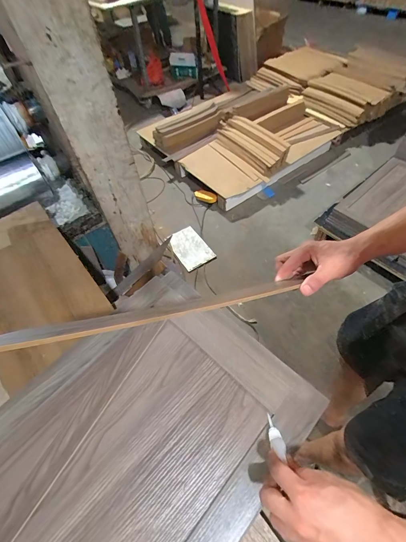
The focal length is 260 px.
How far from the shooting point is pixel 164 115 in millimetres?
2561

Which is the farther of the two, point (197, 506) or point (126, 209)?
point (126, 209)

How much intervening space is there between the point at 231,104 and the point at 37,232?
214.4cm

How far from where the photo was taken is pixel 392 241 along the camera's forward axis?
391 millimetres

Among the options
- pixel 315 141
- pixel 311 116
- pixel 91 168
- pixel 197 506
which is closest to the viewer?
pixel 197 506

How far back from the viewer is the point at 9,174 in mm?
847

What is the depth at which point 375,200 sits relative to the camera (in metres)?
1.48

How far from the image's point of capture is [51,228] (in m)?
0.83

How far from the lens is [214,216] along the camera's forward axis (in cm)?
178.7

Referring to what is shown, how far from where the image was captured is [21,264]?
2.411ft

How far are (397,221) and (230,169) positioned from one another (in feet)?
5.30

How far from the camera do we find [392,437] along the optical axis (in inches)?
20.31

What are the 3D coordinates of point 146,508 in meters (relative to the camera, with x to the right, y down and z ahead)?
(-0.077, 0.324, 0.359)

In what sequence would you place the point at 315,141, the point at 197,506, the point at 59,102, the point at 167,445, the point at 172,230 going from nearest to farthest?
the point at 197,506 < the point at 167,445 < the point at 59,102 < the point at 172,230 < the point at 315,141

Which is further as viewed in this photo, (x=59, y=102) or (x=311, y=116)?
(x=311, y=116)

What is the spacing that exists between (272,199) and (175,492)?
69.94 inches

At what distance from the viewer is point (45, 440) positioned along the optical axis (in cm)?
41.1

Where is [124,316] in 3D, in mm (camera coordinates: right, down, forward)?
(-87, 51, 290)

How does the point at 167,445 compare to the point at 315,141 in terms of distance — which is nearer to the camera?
the point at 167,445

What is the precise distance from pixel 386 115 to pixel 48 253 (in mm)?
2740

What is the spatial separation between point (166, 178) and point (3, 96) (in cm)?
129.3

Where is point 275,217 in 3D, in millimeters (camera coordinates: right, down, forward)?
(495, -364, 1795)

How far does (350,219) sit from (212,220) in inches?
32.27
